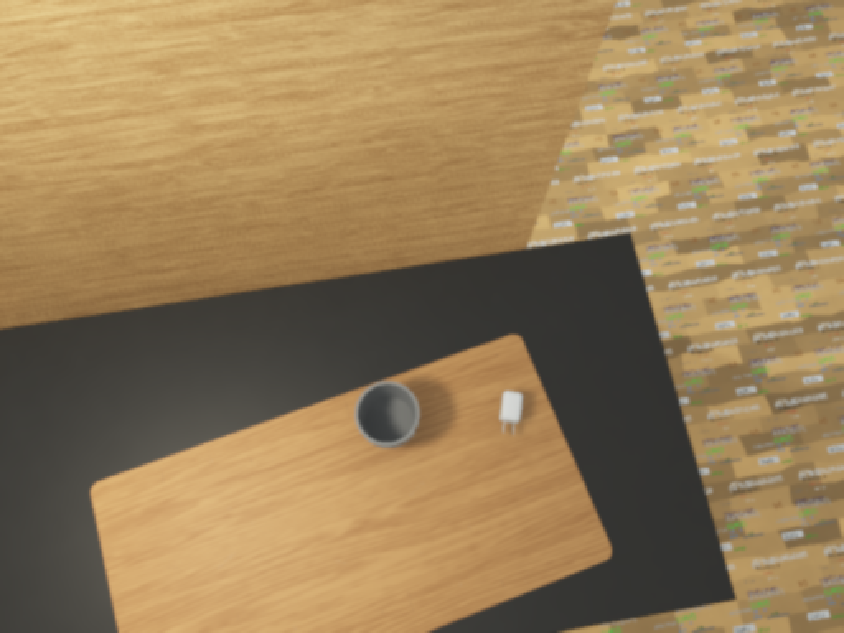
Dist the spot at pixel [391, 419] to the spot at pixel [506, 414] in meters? 0.155
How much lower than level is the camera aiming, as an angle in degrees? 72
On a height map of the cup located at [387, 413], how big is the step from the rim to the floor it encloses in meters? 0.062
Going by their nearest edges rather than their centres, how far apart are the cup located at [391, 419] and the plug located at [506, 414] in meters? 0.109
